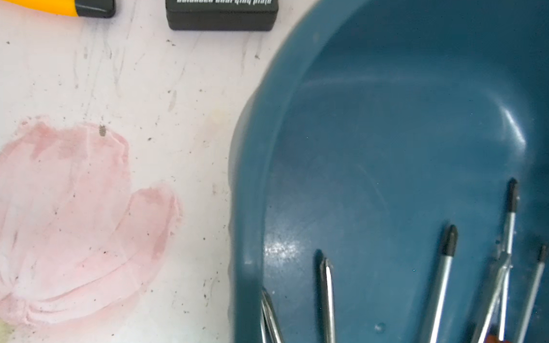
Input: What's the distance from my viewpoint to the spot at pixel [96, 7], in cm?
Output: 18 cm from the camera.
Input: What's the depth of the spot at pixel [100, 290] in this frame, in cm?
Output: 17 cm, roughly.
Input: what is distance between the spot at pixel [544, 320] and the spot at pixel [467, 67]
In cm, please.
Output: It comes to 12 cm.
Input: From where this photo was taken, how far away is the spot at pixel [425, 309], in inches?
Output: Estimated at 6 in.
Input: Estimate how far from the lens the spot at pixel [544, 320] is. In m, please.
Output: Roughly 0.16 m from the viewpoint.
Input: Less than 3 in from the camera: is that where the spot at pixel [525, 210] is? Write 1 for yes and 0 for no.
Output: 0
